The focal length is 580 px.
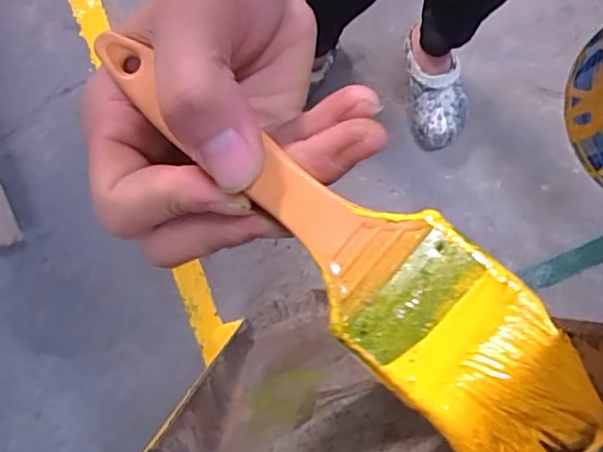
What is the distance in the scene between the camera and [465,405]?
166mm

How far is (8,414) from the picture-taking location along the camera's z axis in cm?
111.8

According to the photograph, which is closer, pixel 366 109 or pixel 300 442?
pixel 366 109

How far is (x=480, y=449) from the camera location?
0.541 feet

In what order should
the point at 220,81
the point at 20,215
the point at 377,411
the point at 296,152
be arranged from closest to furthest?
the point at 220,81 < the point at 296,152 < the point at 377,411 < the point at 20,215

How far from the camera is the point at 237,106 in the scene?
0.161m

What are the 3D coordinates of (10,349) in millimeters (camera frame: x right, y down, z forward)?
(-583, 244, 1132)

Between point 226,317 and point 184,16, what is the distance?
3.442 ft

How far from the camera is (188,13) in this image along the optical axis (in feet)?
0.527

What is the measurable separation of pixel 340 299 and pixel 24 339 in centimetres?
113.8

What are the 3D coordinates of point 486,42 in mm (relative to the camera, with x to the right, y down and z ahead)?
(402, -405, 1272)

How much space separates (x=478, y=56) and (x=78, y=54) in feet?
2.855

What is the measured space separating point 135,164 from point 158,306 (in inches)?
40.85

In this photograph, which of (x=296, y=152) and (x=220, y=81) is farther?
(x=296, y=152)

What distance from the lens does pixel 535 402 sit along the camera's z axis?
0.545 ft

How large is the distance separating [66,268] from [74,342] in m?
0.146

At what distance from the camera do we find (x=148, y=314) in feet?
3.839

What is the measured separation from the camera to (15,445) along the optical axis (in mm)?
1109

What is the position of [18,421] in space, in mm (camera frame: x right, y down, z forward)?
(-555, 379, 1119)

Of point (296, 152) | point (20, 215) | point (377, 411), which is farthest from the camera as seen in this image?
point (20, 215)

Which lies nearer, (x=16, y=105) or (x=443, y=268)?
(x=443, y=268)

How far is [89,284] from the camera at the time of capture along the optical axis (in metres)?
1.148

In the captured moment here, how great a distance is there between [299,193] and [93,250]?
1.071 m
